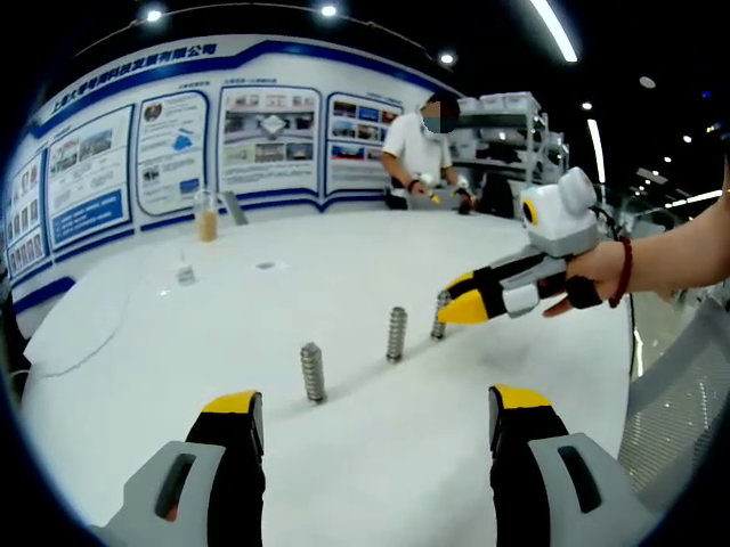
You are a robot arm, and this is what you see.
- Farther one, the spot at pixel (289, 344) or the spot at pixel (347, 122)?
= spot at pixel (347, 122)
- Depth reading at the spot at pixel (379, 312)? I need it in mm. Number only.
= 319
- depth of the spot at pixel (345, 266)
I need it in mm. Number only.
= 476
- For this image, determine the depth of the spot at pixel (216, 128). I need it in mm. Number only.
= 1402
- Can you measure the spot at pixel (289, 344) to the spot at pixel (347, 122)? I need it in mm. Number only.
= 2451
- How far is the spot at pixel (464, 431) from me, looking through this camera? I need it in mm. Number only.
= 151
